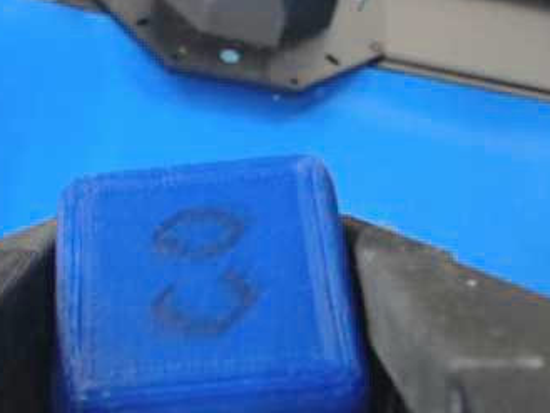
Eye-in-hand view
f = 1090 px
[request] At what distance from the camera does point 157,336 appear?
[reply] ~121 mm
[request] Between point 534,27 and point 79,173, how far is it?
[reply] ~385 mm
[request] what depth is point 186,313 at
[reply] ~123 mm
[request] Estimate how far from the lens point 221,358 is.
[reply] ~119 mm
